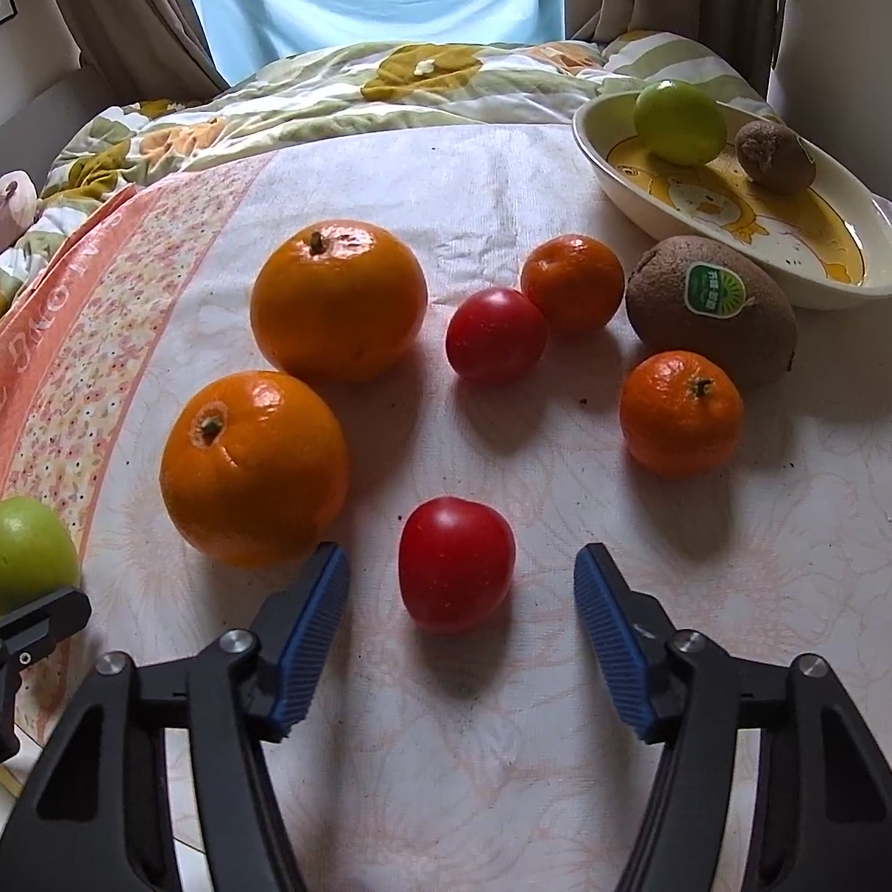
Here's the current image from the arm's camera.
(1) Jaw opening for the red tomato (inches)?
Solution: About 1.1 inches
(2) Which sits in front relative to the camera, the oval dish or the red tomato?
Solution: The red tomato
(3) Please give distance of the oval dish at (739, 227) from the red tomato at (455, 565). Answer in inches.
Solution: About 8.4 inches
